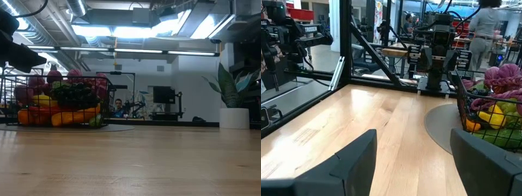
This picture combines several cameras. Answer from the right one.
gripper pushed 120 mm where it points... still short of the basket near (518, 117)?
yep
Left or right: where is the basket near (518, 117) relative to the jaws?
right
